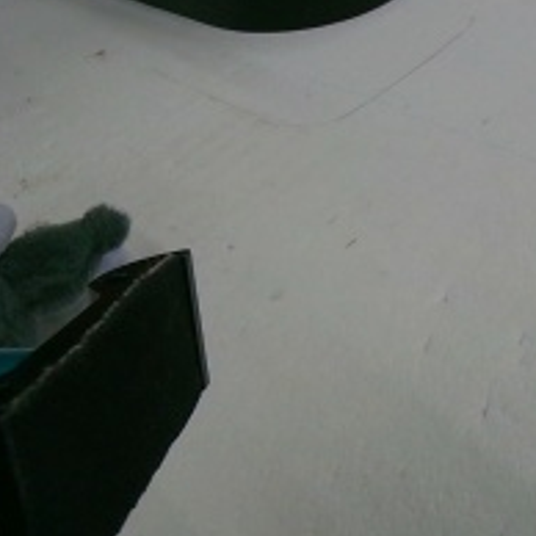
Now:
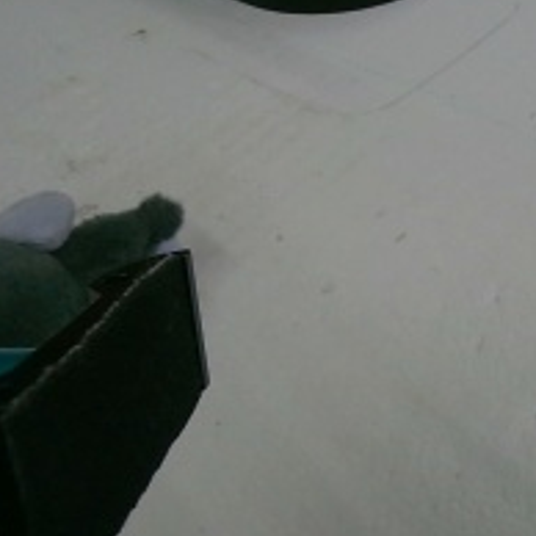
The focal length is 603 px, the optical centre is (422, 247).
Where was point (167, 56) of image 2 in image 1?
[125, 76]
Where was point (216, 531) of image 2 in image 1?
out of view
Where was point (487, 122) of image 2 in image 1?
[440, 130]
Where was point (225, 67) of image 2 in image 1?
[182, 85]
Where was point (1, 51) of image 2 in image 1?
out of view
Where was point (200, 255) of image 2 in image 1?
hidden
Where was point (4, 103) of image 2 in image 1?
out of view
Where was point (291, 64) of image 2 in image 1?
[248, 80]
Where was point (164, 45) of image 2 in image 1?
[123, 65]
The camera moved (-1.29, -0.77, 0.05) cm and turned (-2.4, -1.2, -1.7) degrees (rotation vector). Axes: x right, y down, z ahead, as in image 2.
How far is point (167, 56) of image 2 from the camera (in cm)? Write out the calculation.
Same point in image 1: (125, 76)
Lens distortion: small
Corrected for the turn = (125, 76) rotated by (2.4, 1.2, 1.7) degrees = (142, 42)
Parallax in x = 142 − 167 = -25 px
Pixels from centre = 142 − 422 = -280 px
Depth = (focal length × move right − pixels from centre × move ahead) ÷ parallax = (603 × (-1.29) − (-280) × 0.05) ÷ (-25) = (-777.87 − (-14)) ÷ (-25) = -763.87 ÷ (-25) = 30.6 cm
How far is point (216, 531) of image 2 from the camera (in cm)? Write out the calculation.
Same point in image 1: out of view, so can't triangulate
Estimated depth ≈ 15.0 cm
